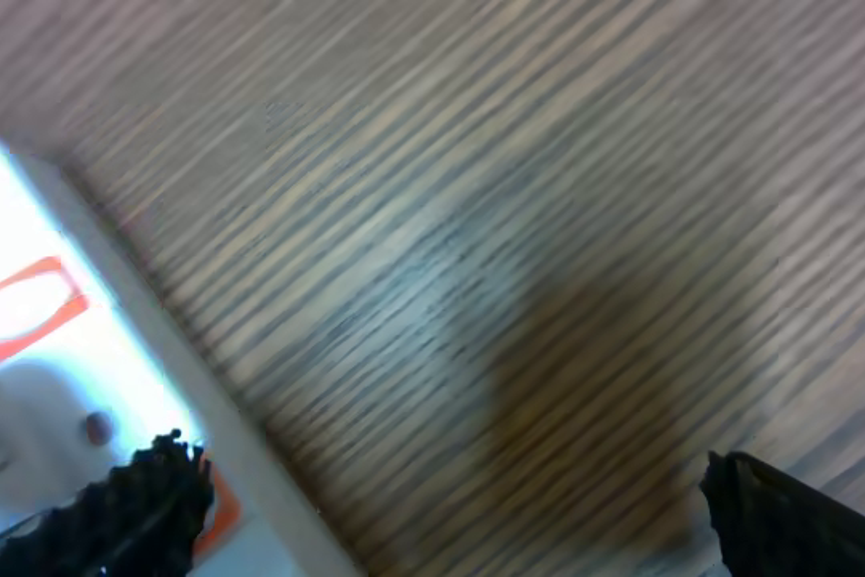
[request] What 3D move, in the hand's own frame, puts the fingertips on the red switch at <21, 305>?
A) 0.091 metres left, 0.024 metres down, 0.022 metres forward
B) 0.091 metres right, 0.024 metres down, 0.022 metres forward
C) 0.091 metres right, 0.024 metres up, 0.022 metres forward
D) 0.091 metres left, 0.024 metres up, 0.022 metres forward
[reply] D
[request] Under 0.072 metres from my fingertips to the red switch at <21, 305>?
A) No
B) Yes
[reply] A
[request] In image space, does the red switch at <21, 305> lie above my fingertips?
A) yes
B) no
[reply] A
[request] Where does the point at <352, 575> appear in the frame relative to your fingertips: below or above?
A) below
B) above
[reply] A
